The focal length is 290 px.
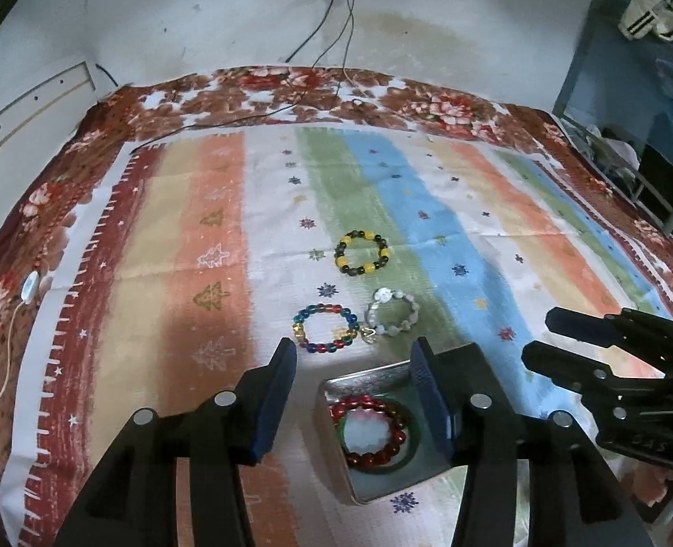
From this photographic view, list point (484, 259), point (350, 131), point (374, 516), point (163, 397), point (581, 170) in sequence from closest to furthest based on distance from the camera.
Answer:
point (374, 516) < point (163, 397) < point (484, 259) < point (350, 131) < point (581, 170)

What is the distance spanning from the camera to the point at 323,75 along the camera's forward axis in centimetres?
84.0

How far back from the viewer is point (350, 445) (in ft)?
0.708

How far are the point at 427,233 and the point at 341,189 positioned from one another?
0.530 feet

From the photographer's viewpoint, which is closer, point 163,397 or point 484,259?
point 163,397

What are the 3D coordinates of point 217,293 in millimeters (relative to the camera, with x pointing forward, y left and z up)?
(303, 133, -22)

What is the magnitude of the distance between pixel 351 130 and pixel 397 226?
370mm

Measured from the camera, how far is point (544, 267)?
418 mm

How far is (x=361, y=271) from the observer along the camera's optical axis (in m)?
0.352

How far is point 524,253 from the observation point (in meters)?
0.432

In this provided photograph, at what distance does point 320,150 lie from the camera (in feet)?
1.831

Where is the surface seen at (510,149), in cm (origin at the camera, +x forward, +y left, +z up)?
(84.3, -62.8, 45.6)

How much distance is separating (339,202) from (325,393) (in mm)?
326

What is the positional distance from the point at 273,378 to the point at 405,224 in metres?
0.379

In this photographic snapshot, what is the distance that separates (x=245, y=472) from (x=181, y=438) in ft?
0.532

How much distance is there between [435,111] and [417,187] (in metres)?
0.551

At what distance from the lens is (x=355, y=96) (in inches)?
32.10

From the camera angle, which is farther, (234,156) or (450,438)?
(234,156)

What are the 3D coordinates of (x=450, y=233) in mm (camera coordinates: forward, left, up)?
(433, -181, 65)

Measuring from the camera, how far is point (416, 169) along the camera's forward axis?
568mm

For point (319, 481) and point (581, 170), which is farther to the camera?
point (581, 170)

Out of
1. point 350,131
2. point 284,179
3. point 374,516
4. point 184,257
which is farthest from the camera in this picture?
point 350,131

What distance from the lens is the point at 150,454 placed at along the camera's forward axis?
53 millimetres
